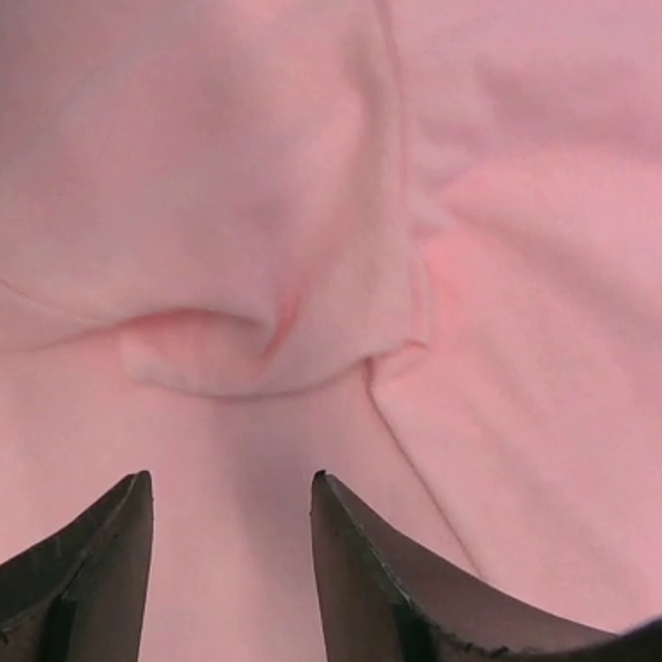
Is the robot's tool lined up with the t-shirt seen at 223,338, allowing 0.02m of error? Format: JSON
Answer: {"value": true}
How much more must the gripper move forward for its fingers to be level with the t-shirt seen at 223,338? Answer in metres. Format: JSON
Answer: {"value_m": 0.06}
